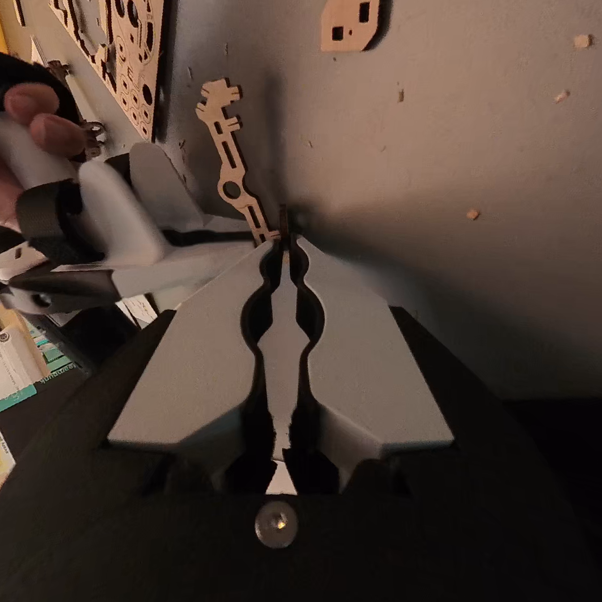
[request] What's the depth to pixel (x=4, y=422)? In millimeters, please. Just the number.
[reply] 359
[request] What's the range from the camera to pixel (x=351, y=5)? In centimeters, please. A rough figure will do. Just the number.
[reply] 9
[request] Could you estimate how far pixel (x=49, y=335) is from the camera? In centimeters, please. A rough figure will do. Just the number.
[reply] 23
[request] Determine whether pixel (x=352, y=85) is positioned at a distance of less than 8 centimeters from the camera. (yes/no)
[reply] no
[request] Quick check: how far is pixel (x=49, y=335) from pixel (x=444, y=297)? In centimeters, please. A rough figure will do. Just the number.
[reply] 24
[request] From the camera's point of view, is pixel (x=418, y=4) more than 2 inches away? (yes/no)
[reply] yes
